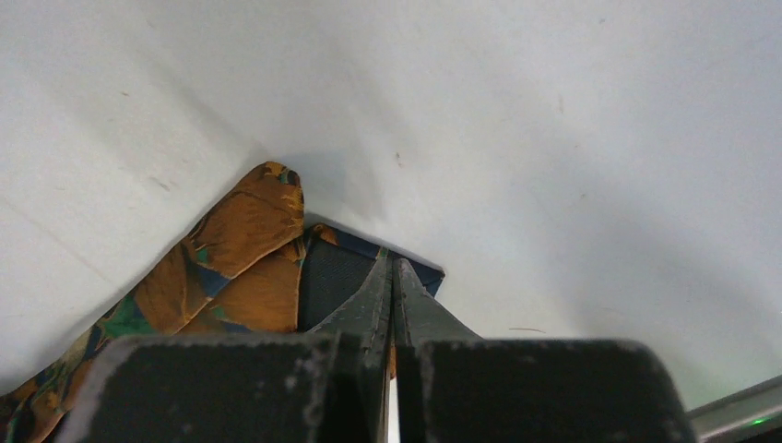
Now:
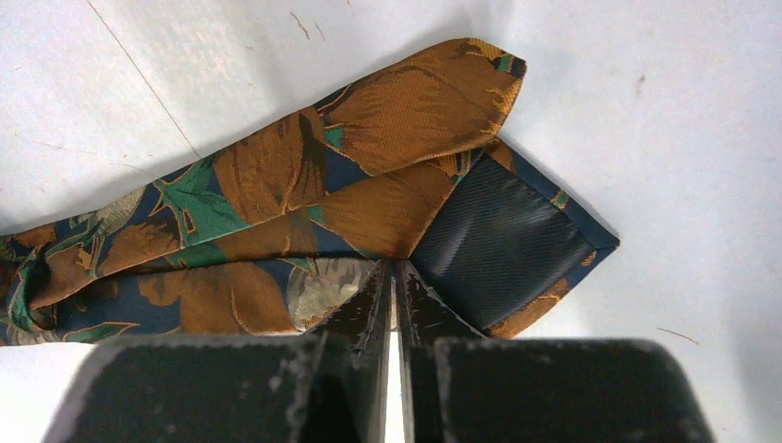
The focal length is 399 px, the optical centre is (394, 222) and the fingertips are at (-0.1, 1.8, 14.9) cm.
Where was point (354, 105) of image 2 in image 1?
[210, 228]
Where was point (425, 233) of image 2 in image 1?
[298, 307]
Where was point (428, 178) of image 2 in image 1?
[281, 267]
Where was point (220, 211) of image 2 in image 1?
[145, 331]
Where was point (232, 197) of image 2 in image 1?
[151, 318]
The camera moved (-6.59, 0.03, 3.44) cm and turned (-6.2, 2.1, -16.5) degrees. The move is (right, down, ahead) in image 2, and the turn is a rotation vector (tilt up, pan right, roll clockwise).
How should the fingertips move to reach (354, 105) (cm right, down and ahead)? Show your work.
Same point in image 1: (210, 228)
Lens distortion: small
Corrected for the turn = (210, 228) rotated by (6.2, -2.1, 16.5) degrees = (202, 129)
Shift in x = 202 − 354 = -152 px
Pixels from centre = 202 − 394 = -192 px
Depth = (focal length × move right − pixels from centre × move ahead) ÷ shift = (399 × (-6.59) − (-192) × 3.44) ÷ (-152) = (-2629.41 − (-660.48)) ÷ (-152) = -1968.93 ÷ (-152) = 13.0 cm
Right of the camera = (x − centre x) × depth ÷ focal length = (354 − 394) × 13.0 ÷ 399 = -1.3 cm
Down from the camera = (y − centre y) × depth ÷ focal length = (105 − 222) × 13.0 ÷ 399 = -3.8 cm
Offset = (right, down, depth) − fingertips = (-1.3, -3.8, 13.0) − (-0.1, 1.8, 14.9) = (-1.2, -5.6, -1.9) cm
Is that point where the fingertips would close? no
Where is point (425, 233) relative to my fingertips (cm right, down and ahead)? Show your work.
Same point in image 1: (298, 307)
Lens distortion: small
Corrected for the turn = (298, 307) rotated by (6.2, -2.1, 16.5) degrees = (270, 231)
Shift in x = 270 − 425 = -155 px
Pixels from centre = 270 − 394 = -124 px
Depth = (focal length × move right − pixels from centre × move ahead) ÷ shift = (399 × (-6.59) − (-124) × 3.44) ÷ (-155) = (-2629.41 − (-426.56)) ÷ (-155) = -2202.85 ÷ (-155) = 14.2 cm
Right of the camera = (x − centre x) × depth ÷ focal length = (425 − 394) × 14.2 ÷ 399 = 1.1 cm
Down from the camera = (y − centre y) × depth ÷ focal length = (233 − 222) × 14.2 ÷ 399 = 0.4 cm
Offset = (right, down, depth) − fingertips = (1.1, 0.4, 14.2) − (-0.1, 1.8, 14.9) = (1.2, -1.4, -0.7) cm
Is that point where the fingertips would close? maybe
